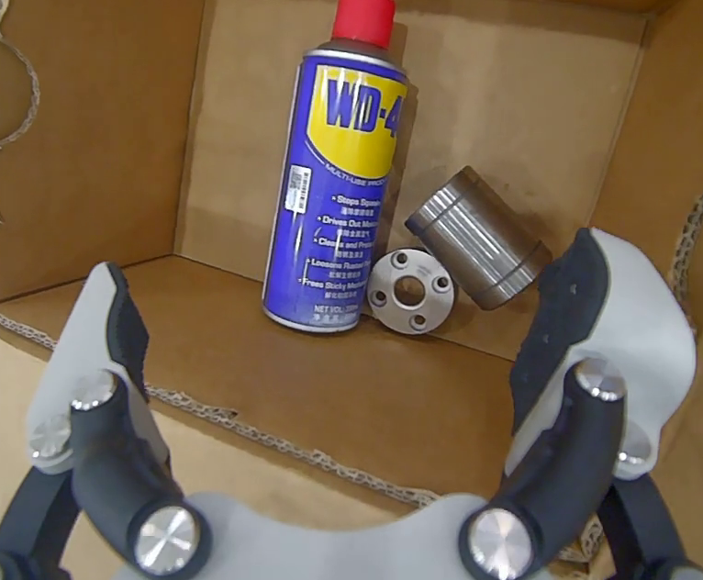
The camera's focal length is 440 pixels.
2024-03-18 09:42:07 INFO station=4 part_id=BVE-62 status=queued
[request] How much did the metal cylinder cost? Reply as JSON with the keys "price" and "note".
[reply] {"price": null, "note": "The photo can't show what the cylinder cost."}
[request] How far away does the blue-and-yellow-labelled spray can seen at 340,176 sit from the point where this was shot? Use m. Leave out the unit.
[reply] 0.235
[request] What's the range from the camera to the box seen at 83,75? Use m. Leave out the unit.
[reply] 0.226
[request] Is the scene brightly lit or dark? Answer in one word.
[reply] Bright
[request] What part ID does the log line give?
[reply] BVE-62
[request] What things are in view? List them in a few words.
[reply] Spray can, metal cylinder, round metal disc with holes, cardboard box, gripper fingers
